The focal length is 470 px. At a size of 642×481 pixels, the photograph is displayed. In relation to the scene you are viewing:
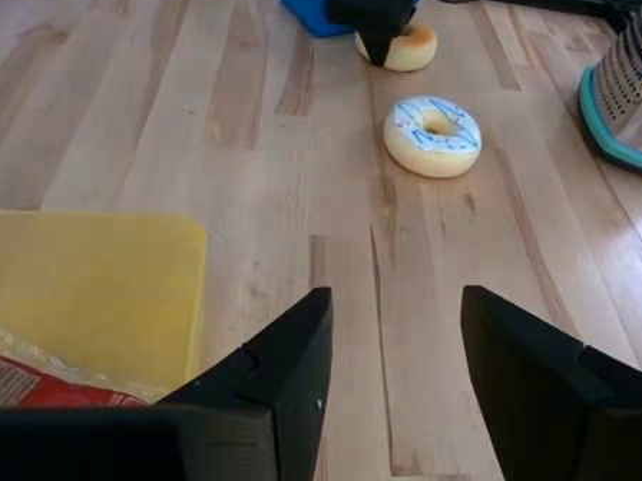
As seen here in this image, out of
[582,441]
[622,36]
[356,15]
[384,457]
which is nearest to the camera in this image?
[582,441]

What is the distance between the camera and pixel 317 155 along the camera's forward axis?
1.243 feet

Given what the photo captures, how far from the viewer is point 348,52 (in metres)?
0.475

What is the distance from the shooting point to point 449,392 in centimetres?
27.1

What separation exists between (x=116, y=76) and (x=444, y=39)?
1.126ft

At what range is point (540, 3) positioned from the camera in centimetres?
59.6

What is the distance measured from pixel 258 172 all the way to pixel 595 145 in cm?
32.4

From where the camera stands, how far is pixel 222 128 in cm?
38.5

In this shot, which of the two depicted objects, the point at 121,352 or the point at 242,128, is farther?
the point at 242,128

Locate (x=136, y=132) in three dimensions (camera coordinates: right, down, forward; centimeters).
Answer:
(-14.1, -8.4, 37.2)

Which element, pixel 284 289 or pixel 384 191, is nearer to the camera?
pixel 284 289

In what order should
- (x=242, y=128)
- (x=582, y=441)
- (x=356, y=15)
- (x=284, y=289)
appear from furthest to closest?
(x=242, y=128), (x=356, y=15), (x=284, y=289), (x=582, y=441)

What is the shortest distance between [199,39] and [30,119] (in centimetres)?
17.0

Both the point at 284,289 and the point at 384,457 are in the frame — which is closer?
the point at 384,457

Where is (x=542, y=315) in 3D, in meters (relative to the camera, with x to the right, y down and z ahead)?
(0.152, 0.052, 0.308)

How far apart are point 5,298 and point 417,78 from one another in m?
0.386

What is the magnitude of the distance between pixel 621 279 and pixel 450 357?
161mm

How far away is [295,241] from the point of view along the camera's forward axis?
0.325 metres

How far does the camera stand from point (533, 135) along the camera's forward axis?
0.428 m

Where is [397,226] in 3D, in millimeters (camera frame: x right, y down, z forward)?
(57, -10, 343)

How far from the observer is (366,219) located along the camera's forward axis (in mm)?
343

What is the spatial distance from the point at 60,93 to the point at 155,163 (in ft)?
0.367

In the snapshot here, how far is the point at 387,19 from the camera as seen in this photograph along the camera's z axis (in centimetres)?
34.4
